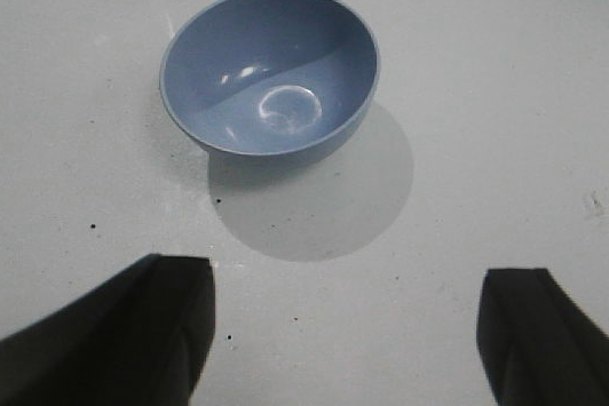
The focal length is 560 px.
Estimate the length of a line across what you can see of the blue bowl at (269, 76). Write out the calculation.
Physical size ≈ 13.4 cm
Edges: (162, 63), (375, 85)
Size in the image = √((375 − 162)² + (85 − 63)²) = 214 px
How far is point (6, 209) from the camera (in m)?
0.368
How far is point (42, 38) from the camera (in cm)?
44.9
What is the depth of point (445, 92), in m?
0.400
